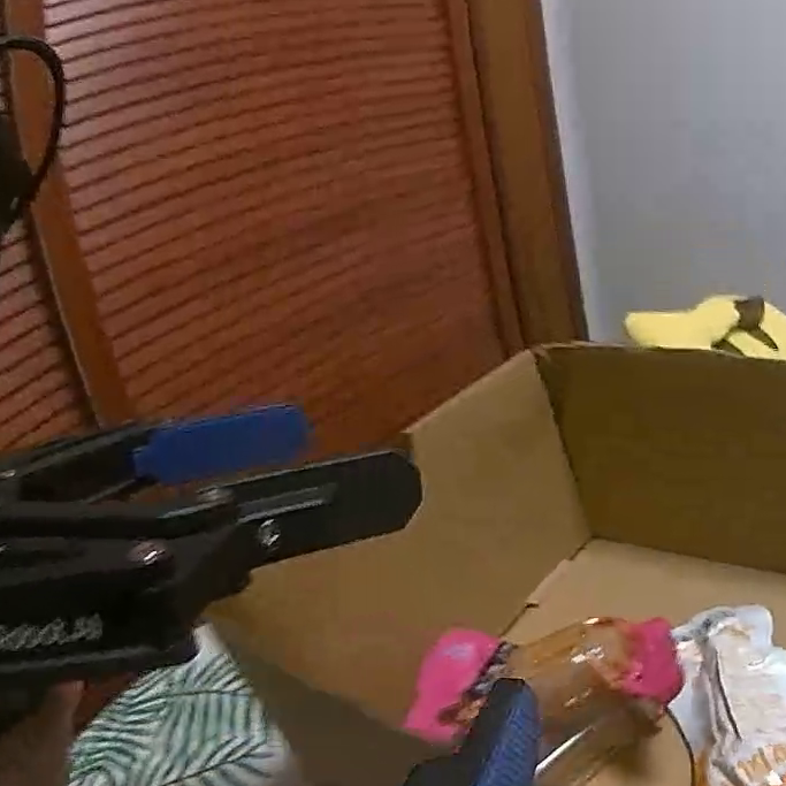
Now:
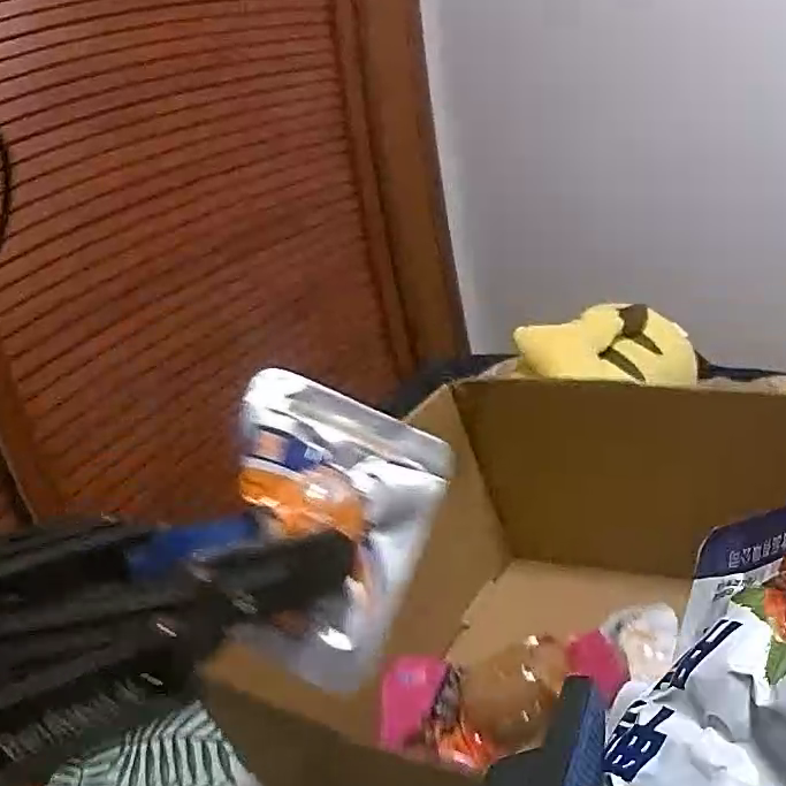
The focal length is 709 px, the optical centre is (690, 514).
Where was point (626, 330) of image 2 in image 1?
[742, 323]
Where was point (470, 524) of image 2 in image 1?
[547, 496]
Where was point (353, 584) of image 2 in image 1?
moved
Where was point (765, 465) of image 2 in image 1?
out of view
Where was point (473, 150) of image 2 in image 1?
[596, 143]
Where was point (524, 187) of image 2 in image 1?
[647, 181]
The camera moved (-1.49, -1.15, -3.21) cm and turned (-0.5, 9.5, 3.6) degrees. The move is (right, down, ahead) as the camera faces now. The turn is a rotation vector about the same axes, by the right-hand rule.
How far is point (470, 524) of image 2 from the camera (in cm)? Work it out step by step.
In image 1: (547, 496)
Lens distortion: too large to triangulate
Depth ≈ 41.2 cm
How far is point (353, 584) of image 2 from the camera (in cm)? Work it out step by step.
In image 1: it moved, so can't triangulate
Depth ≈ 19.0 cm
